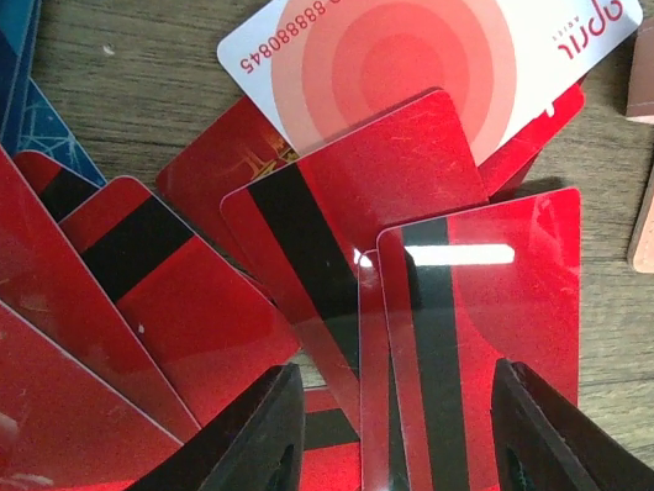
Input: Which direction in the picture, left or right, would the paler red card at x=43, y=281 travel if it were pushed directly toward the gripper?
Output: right
Input: Does dragging the red VIP card at x=483, y=281 leftward take it away from the middle of the image?
Output: no
Input: If the red VIP card at x=483, y=281 tows the paler red card at x=43, y=281 behind it, which way is the pair heading in the image, right or left?
Output: right
